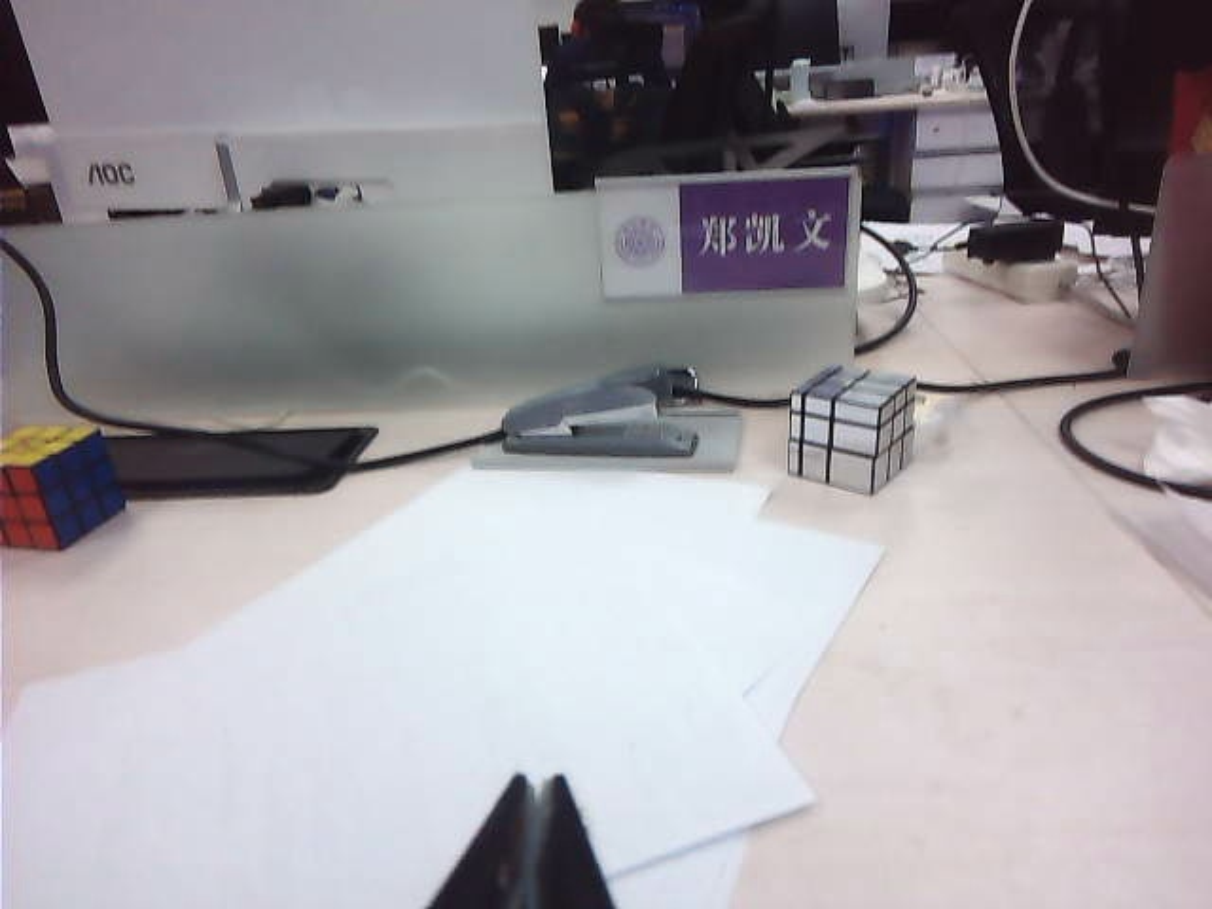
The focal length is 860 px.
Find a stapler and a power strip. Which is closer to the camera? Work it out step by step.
Stapler: pixel (608, 417), depth: about 58.6 cm
Power strip: pixel (1033, 283), depth: about 85.6 cm
Comparison: 58.6 < 85.6
Closer: stapler
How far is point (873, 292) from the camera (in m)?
0.876
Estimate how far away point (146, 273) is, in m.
0.680
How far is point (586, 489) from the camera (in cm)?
54.8
